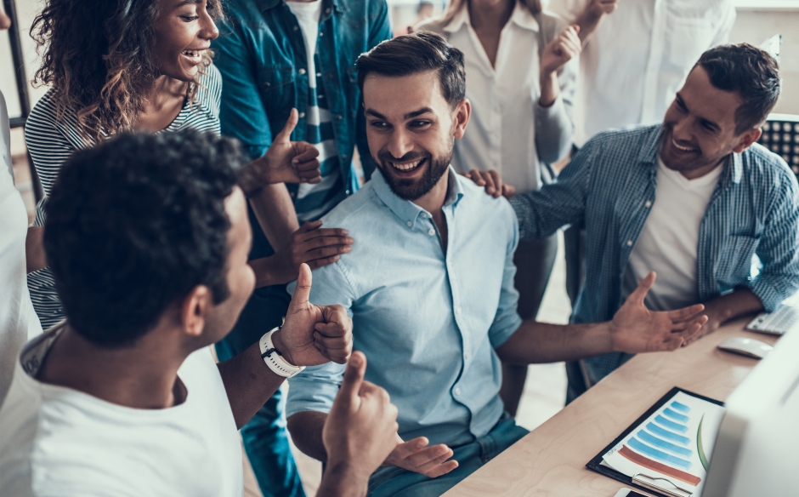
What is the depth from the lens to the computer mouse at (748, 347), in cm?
150.9
